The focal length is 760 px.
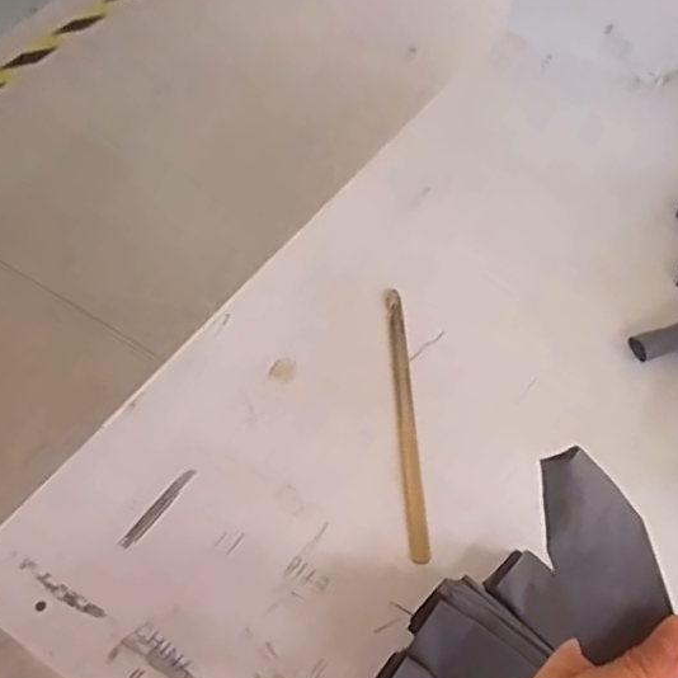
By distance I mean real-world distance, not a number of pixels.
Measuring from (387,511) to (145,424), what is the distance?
0.730 ft

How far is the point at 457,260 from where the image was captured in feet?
2.574

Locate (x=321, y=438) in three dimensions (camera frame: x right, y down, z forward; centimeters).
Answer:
(-1.4, 8.7, 65.5)

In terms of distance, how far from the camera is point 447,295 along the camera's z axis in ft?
2.482

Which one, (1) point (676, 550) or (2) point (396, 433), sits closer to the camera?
(1) point (676, 550)

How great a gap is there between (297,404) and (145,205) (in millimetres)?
1500

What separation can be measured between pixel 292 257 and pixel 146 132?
152.8cm

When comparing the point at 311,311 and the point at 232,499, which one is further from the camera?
the point at 311,311

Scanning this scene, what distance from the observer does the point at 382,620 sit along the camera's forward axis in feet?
1.832

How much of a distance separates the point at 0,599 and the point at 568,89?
80.1cm

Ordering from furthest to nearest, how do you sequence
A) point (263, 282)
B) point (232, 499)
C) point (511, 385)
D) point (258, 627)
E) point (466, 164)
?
point (466, 164) → point (263, 282) → point (511, 385) → point (232, 499) → point (258, 627)

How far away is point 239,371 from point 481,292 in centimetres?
25.1

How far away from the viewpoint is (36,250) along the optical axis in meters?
2.018

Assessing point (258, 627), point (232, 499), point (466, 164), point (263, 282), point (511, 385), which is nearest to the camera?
point (258, 627)

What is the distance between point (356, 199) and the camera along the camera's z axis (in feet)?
2.683

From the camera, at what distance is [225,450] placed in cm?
65.1

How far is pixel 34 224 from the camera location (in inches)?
80.83

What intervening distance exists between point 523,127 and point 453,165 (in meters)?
0.103

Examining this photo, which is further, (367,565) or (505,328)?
(505,328)

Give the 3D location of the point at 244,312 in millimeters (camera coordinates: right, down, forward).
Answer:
(-87, -22, 735)

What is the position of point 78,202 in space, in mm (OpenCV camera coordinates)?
(-660, -338, 2078)

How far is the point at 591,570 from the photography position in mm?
320

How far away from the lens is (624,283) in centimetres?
76.0
